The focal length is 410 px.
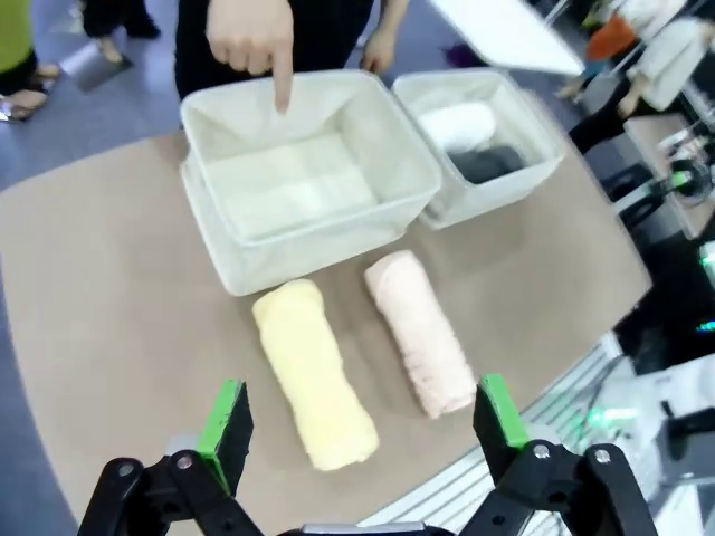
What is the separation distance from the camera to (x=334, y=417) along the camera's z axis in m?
0.41

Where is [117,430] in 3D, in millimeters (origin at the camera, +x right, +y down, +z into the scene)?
(-271, 178, 383)

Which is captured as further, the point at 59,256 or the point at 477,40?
the point at 477,40

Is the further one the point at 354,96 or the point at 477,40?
the point at 477,40

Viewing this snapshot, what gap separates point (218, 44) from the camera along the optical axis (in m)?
0.31

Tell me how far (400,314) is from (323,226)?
0.15m

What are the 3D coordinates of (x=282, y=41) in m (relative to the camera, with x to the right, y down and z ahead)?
(-0.068, -0.215, 0.329)

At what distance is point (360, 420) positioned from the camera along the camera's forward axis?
415mm

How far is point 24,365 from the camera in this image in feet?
1.19

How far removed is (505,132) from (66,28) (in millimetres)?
2204

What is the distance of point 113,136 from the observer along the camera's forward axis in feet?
4.48

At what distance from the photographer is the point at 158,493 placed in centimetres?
8.4

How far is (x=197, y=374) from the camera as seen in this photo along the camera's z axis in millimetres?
440

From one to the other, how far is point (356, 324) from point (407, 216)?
15.6 cm

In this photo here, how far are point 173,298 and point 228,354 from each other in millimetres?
97

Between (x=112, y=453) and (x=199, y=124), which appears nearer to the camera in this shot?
(x=112, y=453)

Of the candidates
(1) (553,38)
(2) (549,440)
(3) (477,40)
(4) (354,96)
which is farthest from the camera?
(1) (553,38)

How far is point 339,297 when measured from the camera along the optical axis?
53.5cm

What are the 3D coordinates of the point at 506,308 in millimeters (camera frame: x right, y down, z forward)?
(243, 55, 622)

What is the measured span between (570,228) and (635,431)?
0.49m

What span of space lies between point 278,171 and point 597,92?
383.9 cm

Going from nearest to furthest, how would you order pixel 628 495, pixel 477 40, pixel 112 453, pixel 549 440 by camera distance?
1. pixel 628 495
2. pixel 549 440
3. pixel 112 453
4. pixel 477 40

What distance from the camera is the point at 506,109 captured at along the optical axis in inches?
27.49
